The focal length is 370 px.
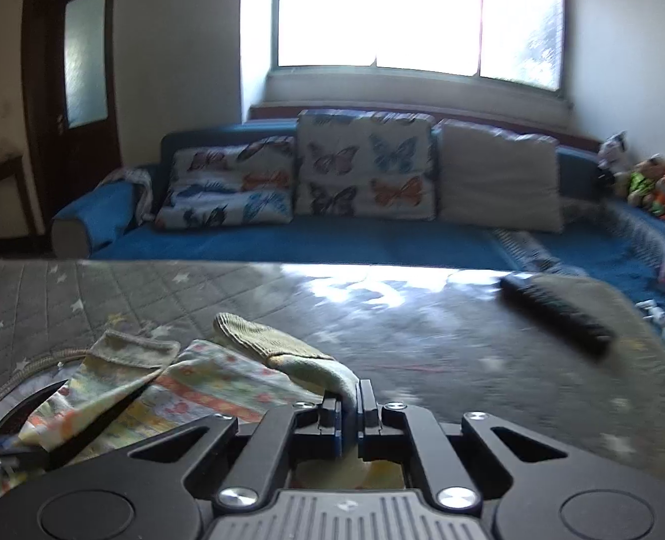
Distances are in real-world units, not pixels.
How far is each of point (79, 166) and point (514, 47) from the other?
127.00 inches

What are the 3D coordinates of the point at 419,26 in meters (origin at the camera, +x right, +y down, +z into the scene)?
(0.567, -1.710, 2.141)

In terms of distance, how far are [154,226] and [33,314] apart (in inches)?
48.10

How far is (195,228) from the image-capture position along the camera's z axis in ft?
4.90

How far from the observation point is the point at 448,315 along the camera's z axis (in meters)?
0.38

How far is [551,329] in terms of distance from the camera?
352 mm

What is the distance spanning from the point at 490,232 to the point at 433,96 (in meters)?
1.29

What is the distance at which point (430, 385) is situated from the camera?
0.29 metres

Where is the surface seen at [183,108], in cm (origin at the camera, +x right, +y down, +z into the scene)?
(-81.6, -89.2, 179.3)

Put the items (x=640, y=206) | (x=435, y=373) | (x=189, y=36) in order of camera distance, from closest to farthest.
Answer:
(x=435, y=373) < (x=640, y=206) < (x=189, y=36)

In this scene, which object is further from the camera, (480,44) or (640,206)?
(480,44)

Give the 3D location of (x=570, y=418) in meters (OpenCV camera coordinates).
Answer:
(0.197, 0.121, 0.245)

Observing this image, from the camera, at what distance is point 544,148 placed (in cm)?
152.0

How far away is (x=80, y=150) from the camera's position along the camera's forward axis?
2123mm

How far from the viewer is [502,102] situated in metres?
2.24

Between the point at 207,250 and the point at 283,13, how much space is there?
193.4 cm

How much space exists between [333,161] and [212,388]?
145.4cm

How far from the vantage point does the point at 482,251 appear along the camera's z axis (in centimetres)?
133.4

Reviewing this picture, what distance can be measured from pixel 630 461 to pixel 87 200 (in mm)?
1745

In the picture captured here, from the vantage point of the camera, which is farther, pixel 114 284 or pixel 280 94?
pixel 280 94

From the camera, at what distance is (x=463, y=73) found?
7.444 ft

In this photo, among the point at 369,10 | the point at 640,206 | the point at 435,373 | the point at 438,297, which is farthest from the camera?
the point at 369,10

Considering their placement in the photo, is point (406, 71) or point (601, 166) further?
point (406, 71)
